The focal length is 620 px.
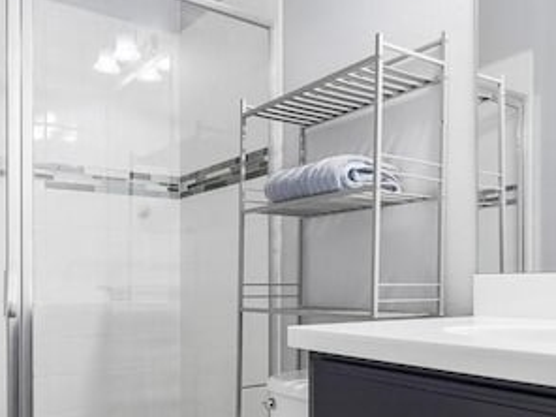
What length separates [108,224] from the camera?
2012 mm

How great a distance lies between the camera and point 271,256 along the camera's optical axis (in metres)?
2.01

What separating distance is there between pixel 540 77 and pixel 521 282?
0.42 m

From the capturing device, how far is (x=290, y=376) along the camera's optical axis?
1.58 meters

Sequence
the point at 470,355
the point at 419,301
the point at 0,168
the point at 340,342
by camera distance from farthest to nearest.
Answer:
1. the point at 0,168
2. the point at 419,301
3. the point at 340,342
4. the point at 470,355

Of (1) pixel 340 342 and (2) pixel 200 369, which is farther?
(2) pixel 200 369

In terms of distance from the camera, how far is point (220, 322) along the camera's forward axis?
2.07 metres

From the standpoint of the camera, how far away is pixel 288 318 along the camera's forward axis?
6.41 ft

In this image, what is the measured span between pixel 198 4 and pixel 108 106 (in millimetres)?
446

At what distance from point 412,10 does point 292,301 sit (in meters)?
0.90

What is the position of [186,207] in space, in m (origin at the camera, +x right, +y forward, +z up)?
(-0.31, 2.16, 0.00)

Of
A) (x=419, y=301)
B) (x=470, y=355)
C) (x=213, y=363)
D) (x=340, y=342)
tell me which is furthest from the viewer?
(x=213, y=363)

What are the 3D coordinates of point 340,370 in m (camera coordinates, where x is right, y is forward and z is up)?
(0.10, 0.95, -0.25)

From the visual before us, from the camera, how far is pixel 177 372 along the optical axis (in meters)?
2.06

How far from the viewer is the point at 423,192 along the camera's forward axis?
1546 mm

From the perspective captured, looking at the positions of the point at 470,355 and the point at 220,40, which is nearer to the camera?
the point at 470,355

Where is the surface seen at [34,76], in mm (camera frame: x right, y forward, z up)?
(-695, 1853, 372)

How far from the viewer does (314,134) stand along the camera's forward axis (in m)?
1.96

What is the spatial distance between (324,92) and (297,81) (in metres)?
0.31

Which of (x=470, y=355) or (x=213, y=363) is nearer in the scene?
(x=470, y=355)

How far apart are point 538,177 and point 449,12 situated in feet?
1.55

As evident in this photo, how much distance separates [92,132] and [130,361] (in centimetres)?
74

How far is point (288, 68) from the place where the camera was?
2.07m
